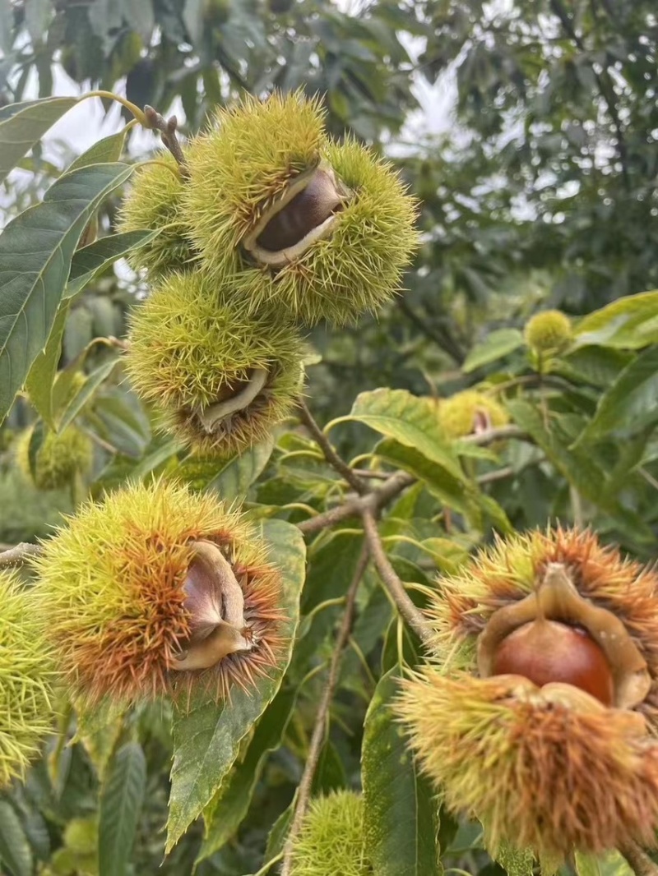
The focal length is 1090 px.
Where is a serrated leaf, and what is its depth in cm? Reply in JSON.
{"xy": [233, 717], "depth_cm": 35.8}
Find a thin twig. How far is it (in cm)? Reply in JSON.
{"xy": [393, 578], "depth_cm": 40.7}
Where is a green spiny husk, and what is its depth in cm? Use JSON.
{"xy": [210, 361], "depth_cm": 37.7}
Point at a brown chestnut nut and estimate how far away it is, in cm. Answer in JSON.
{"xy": [556, 658], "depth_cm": 29.0}
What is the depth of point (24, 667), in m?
0.33
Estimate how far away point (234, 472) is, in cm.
45.3
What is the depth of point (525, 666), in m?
0.29
